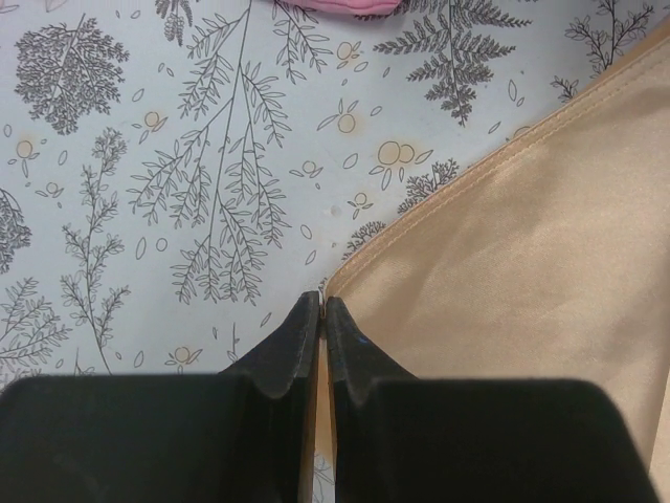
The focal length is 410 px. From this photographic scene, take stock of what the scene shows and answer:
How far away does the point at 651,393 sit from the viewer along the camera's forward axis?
0.17m

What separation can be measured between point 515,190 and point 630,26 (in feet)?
0.29

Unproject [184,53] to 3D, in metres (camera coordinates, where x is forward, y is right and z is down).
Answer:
(0.199, -0.069, -0.098)

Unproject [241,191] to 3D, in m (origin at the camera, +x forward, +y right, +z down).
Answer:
(0.197, -0.041, -0.031)

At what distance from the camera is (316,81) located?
0.628 feet

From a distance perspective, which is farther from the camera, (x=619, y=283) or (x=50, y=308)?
(x=50, y=308)

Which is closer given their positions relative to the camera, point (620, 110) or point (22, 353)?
point (620, 110)

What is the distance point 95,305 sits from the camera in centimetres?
20.8

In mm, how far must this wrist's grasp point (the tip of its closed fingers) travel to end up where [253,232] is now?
65

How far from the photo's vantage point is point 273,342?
0.10 m

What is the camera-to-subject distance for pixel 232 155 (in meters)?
0.20

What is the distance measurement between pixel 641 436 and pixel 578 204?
0.328ft

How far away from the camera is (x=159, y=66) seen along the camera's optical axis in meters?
0.20

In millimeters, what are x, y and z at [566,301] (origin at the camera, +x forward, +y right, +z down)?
(169, 100, 19)

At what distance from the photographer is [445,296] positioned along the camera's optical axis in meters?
0.17

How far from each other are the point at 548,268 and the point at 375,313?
0.243ft

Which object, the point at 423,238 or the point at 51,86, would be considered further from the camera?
the point at 51,86

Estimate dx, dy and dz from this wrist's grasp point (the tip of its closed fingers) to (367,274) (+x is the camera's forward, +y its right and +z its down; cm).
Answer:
(2.6, 1.9, -1.0)

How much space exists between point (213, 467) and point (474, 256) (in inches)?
6.31

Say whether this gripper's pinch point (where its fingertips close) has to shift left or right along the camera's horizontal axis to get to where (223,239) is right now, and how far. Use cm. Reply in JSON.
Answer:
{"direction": "left", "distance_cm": 4.8}

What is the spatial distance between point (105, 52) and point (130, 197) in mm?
74

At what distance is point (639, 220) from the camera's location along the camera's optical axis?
163mm

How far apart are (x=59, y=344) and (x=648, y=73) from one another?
0.29 meters

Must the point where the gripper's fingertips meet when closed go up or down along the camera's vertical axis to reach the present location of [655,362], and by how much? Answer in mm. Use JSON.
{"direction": "down", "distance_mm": 26}

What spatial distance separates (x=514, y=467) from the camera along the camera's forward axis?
0.03m
